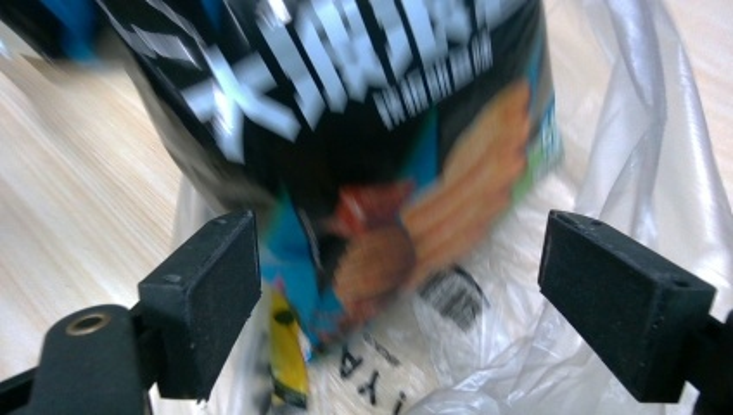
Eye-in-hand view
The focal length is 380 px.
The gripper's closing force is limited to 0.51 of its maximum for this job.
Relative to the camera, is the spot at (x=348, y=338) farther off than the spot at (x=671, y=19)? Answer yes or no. No.
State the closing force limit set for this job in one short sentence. The closing force is limited to 0.51 of the gripper's maximum.
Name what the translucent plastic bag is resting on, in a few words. A pale wood-grain surface
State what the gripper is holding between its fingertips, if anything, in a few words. Nothing, the jaws are open
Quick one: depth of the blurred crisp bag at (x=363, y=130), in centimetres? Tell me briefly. Roughly 12.4 cm from the viewpoint.
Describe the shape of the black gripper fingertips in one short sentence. The fingertips are blocky, with flat faces and angled edges.
